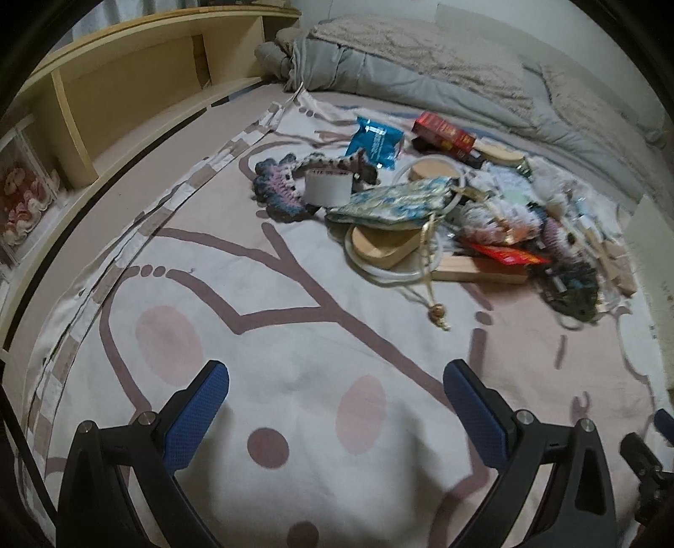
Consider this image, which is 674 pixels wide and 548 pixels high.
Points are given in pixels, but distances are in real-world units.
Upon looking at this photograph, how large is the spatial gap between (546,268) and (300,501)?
0.836 ft

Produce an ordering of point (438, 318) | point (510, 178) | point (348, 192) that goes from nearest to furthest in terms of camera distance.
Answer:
point (438, 318) < point (348, 192) < point (510, 178)

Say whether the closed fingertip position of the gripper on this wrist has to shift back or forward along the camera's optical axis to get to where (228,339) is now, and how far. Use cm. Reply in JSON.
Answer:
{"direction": "forward", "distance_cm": 2.4}

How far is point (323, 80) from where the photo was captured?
50.3 centimetres

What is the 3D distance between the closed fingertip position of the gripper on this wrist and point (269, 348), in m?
0.045

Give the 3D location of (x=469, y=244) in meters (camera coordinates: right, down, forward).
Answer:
(0.115, -0.038, 0.196)

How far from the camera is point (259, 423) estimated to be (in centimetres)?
12.6

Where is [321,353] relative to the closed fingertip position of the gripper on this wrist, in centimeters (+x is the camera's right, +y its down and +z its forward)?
(-0.7, 0.4, 2.4)

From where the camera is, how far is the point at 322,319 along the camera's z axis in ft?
0.554

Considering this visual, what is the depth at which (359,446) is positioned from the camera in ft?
0.398

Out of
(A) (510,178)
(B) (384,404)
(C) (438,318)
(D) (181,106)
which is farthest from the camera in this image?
(D) (181,106)

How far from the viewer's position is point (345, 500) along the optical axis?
4.00 inches

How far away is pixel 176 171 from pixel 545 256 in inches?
17.75

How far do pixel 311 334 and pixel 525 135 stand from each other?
2.448 feet

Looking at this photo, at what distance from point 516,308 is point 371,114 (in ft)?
1.137

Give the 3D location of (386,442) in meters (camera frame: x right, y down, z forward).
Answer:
(0.029, 0.084, 0.122)

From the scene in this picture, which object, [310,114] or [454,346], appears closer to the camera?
[454,346]

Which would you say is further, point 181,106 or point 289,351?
point 181,106

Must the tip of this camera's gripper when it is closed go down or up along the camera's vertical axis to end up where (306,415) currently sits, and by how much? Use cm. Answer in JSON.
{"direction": "down", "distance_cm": 3.5}

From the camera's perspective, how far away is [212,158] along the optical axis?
25.3cm

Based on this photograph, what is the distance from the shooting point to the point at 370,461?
11.6 cm

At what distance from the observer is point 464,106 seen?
46.8cm

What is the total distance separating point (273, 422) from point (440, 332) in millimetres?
120

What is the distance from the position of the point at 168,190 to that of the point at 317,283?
0.658 ft

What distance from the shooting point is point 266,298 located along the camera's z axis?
0.174 m

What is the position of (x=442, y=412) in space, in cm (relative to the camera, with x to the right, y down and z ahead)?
(6.4, 7.3, 13.0)

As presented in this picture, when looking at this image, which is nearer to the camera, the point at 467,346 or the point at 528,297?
the point at 467,346
